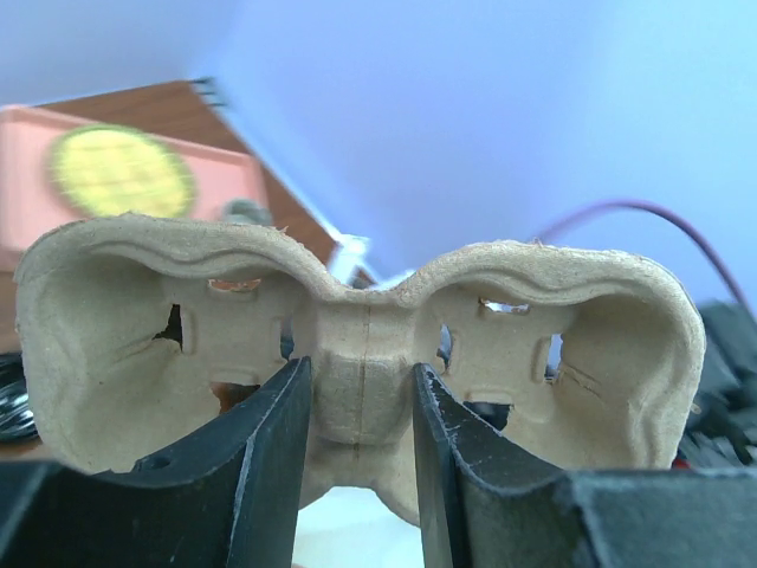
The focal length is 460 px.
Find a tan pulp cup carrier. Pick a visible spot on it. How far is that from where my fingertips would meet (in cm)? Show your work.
Where the fingertips would meet: pixel (360, 364), depth ≈ 14.8 cm
Tan pulp cup carrier: pixel (116, 393), depth ≈ 15.8 cm
Forward = object depth - fingertip depth = 15.8 - 14.8 = 1.0 cm
Right of the fingertips ≈ -8.5 cm
Down from the fingertips ≈ 1.2 cm
Total distance = sqrt(forward^2 + right^2 + down^2) = sqrt(1.0^2 + (-8.5)^2 + 1.2^2) = 8.6 cm
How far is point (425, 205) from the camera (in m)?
0.835
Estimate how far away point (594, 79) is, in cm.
61.8
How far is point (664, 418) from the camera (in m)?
0.145
